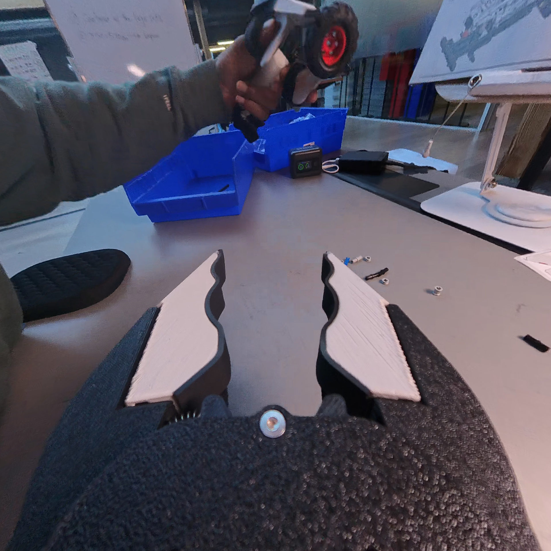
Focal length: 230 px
> Does pixel x=39, y=205 lie beyond 60 cm of the camera?
no
> Does pixel x=229, y=6 lie beyond 300 cm of the camera?
yes
> Does pixel x=148, y=70 lie beyond 400 cm of the camera?
no
> Does pixel x=281, y=297 lie beyond 48 cm of the camera?
no
